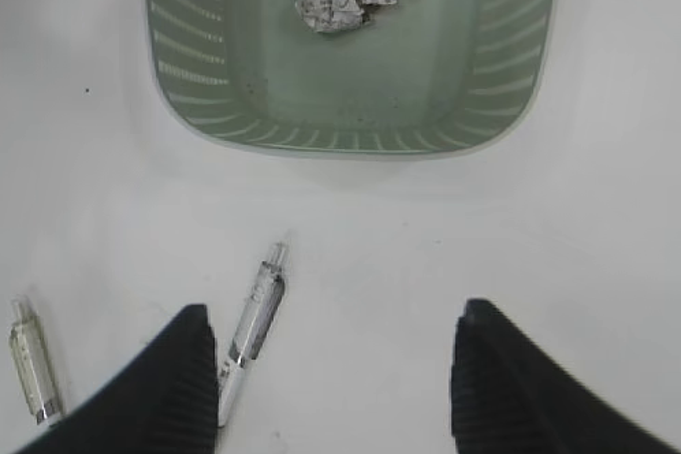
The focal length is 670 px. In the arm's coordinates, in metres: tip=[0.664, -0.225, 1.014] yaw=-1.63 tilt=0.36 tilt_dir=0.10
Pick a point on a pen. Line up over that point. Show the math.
Pen: pixel (268, 291)
Going straight down, the gripper lands at: (347, 198)
Gap right in the picture ≈ -0.039 m
Gap up in the picture ≈ -0.046 m
Picture right, in the arm's axes = (cos(yaw), sin(yaw)) = (cos(-1.63), sin(-1.63)) = (-0.059, -0.998)
Picture up, in the arm's axes = (-sin(yaw), cos(yaw)) = (0.998, -0.059)
Move = gap right · picture right + gap up · picture up = -0.039 · (-0.059, -0.998) + (-0.046) · (0.998, -0.059) = (-0.044, 0.042) m
Goal = tip + move = (0.664, -0.225) + (-0.044, 0.042) = (0.620, -0.183) m
Length of the move = √((-0.044)² + 0.042²) = 0.061 m
Lined up before the move (within 0.02 m)? 0.061 ≥ 0.02, so no
